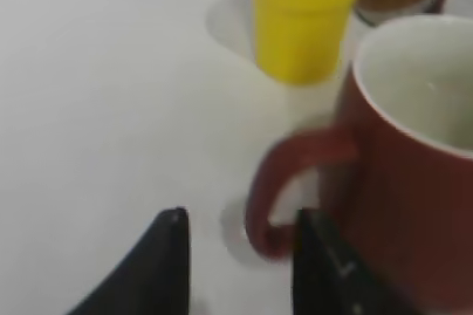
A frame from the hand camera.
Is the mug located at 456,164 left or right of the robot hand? Right.
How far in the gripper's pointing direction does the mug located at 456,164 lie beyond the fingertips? 6.0 centimetres.
